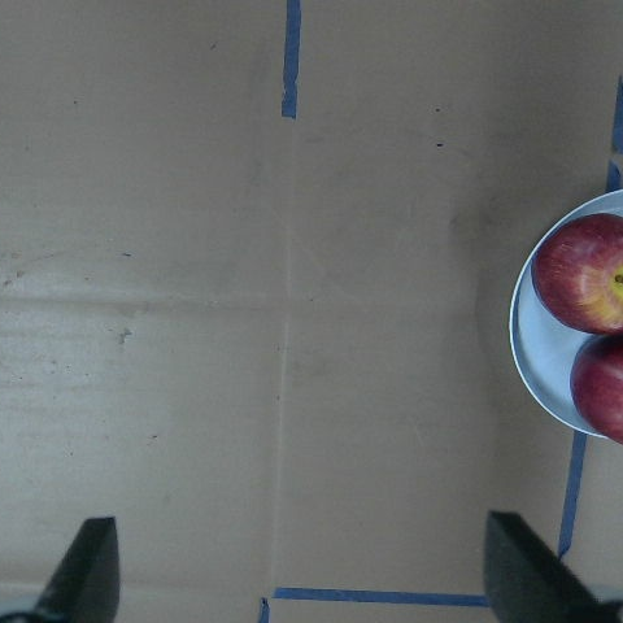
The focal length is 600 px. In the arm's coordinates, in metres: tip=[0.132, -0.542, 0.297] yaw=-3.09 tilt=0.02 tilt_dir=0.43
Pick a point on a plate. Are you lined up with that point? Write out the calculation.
Plate: at (530, 357)
Where the gripper would land: (278, 348)
Gap right in the picture ≈ 0.188 m
Gap up in the picture ≈ -0.009 m
Picture right, in the arm's axes = (cos(yaw), sin(yaw)) = (cos(-3.09), sin(-3.09)) = (-0.999, -0.052)
Picture up, in the arm's axes = (-sin(yaw), cos(yaw)) = (0.052, -0.999)
Move = gap right * picture right + gap up * picture up = 0.188 * (-0.999, -0.052) + (-0.009) * (0.052, -0.999) = (-0.188, -0.001) m
Target = tip + move = (0.132, -0.542) + (-0.188, -0.001) = (-0.056, -0.543) m
Length of the move = sqrt((-0.188)^2 + (-0.001)^2) = 0.188 m
Lined up (within 0.02 m)? 0.188 >= 0.02, so no
